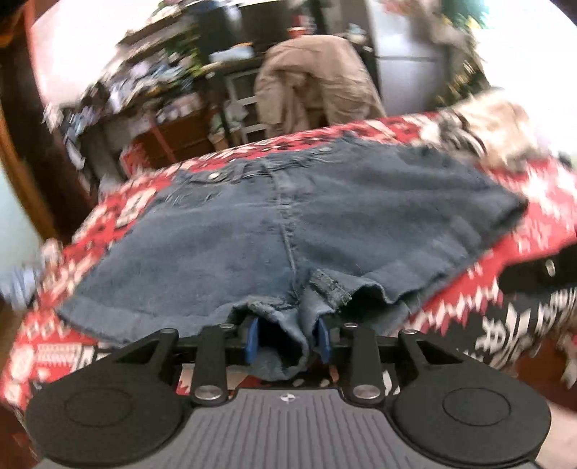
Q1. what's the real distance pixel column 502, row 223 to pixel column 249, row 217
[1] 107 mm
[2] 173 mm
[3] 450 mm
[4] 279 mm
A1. 4

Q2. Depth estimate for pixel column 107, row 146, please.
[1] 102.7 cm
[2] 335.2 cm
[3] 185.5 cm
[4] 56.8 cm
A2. 3

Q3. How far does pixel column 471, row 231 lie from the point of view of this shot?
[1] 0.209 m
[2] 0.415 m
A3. 1

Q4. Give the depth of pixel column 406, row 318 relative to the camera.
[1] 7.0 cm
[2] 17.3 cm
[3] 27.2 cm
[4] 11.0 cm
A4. 2

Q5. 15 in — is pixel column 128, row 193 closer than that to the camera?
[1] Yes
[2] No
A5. 2

